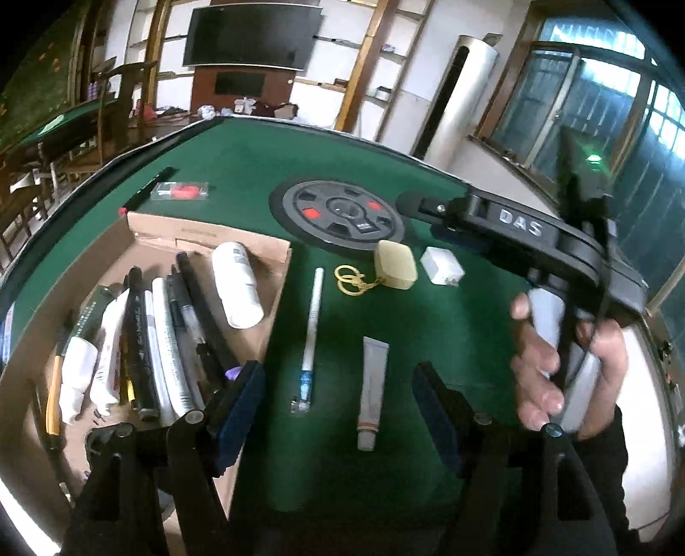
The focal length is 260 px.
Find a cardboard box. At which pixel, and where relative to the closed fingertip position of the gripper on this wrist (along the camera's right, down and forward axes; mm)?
(256, 252), offset (-79, -76, 116)

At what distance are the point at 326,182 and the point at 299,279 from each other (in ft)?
0.827

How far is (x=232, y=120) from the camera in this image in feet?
2.031

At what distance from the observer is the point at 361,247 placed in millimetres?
334

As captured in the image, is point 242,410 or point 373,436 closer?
point 242,410

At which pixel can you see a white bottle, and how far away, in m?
(236, 284), 0.199 m

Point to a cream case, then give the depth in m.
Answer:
[394,265], 0.297 m

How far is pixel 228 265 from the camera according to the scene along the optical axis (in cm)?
20.8

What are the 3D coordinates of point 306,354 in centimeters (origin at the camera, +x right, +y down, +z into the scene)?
(-2.5, 4.8, 20.8)

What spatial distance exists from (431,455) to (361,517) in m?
0.078

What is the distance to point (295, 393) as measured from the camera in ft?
0.620

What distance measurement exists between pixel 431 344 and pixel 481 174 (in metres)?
1.942

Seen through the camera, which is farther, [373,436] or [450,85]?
[450,85]

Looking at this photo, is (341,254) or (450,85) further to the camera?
(450,85)

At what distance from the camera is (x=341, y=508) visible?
0.137 meters

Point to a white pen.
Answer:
[312, 329]

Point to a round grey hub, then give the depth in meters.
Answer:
(342, 213), 0.380 meters

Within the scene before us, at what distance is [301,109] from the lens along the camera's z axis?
2.017 m

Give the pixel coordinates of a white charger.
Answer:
(442, 265)

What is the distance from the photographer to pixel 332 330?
0.239m

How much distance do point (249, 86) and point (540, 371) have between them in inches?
108.95

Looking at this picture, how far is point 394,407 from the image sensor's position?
0.202 metres

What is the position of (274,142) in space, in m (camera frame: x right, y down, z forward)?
(-0.149, -0.361, 0.533)
